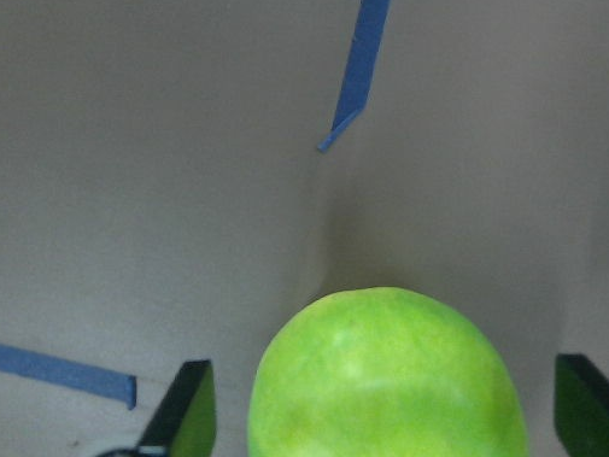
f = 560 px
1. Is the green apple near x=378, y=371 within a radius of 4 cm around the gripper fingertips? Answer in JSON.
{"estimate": true}
